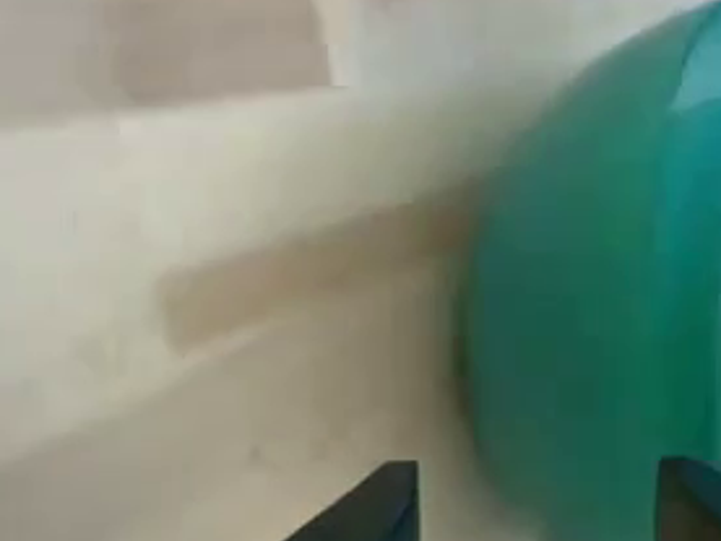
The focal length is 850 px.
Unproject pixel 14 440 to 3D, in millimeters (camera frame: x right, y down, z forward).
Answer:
(-59, 29, 147)

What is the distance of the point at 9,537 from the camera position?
0.14m

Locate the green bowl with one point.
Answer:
(602, 401)

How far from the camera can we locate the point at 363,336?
0.684 ft

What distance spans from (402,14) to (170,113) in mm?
85

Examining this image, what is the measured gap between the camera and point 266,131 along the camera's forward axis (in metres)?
0.20

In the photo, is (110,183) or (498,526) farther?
(498,526)

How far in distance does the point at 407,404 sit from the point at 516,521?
0.06 m

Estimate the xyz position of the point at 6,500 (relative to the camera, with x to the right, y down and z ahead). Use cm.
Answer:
(-5.9, 3.9, 14.5)

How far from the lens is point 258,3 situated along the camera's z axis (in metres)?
0.20

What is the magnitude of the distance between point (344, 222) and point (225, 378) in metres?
0.05

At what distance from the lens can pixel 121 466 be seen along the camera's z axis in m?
0.16

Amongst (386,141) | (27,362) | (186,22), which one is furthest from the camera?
(386,141)

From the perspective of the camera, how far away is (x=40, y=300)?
0.506 ft

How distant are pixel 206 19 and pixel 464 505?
0.456 feet

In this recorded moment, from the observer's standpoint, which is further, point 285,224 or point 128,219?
point 285,224

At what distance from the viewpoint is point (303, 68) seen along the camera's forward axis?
0.21 meters

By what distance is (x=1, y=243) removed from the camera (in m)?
0.15
